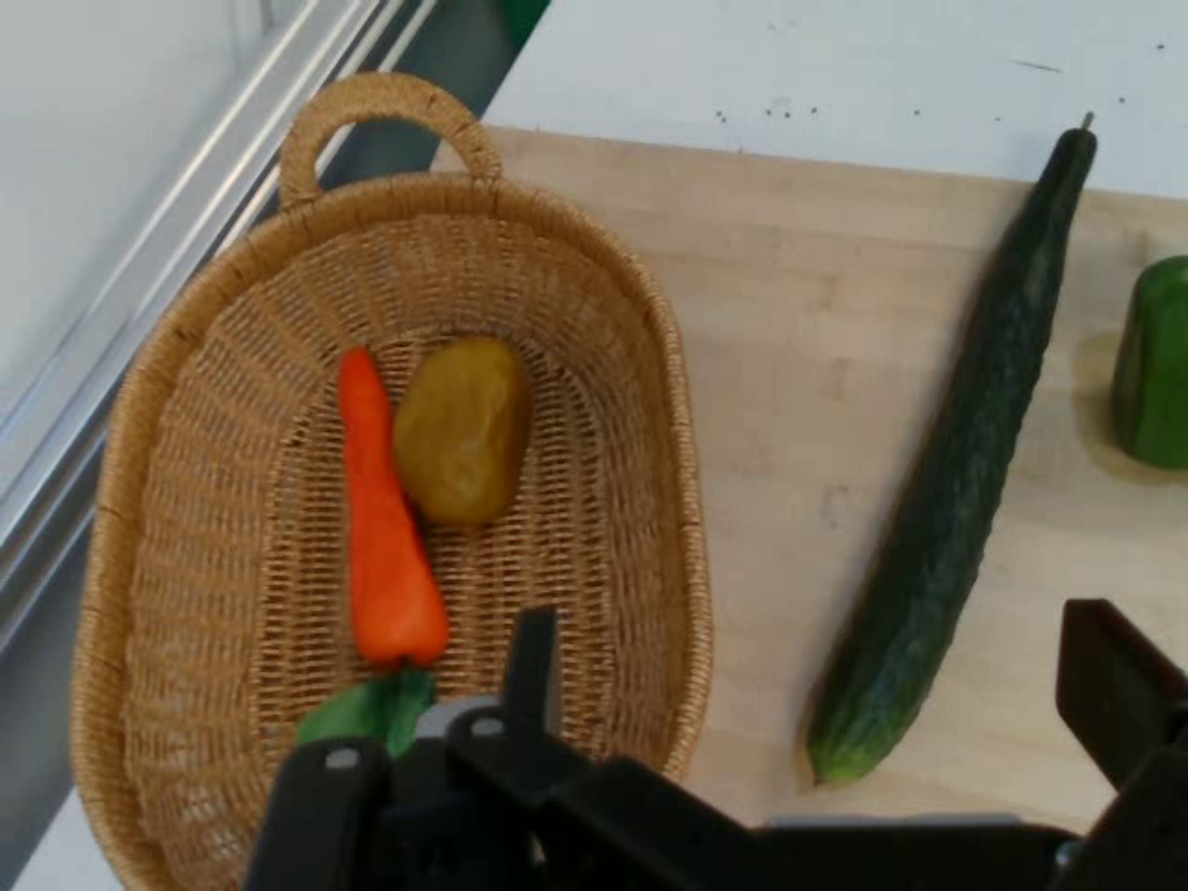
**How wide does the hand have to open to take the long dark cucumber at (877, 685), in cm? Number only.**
3.6

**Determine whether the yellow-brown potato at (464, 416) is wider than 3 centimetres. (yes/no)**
yes

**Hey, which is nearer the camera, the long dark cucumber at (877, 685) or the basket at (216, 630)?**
long dark cucumber

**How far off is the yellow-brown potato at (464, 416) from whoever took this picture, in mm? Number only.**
507

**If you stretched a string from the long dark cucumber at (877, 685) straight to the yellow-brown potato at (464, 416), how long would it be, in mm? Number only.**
211

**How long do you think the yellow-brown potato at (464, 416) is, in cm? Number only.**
8.8

